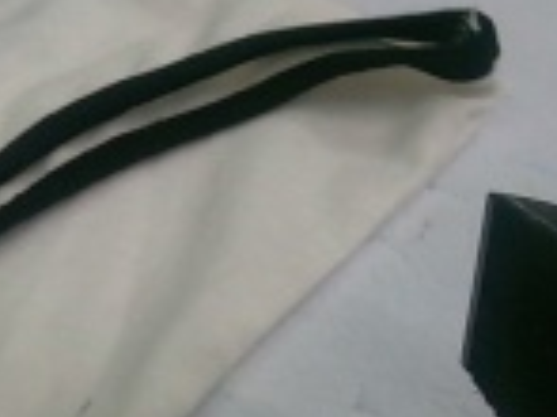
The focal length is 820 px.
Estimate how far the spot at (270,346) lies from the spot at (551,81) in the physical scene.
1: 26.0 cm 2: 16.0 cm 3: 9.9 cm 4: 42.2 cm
3

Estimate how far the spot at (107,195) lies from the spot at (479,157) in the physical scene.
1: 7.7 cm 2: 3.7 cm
1

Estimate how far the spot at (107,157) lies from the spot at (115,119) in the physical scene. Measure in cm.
1.2 cm.

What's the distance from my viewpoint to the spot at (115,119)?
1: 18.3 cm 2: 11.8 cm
1

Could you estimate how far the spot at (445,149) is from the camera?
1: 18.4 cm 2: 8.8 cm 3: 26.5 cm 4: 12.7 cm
1

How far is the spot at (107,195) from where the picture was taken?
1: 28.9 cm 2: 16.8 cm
2

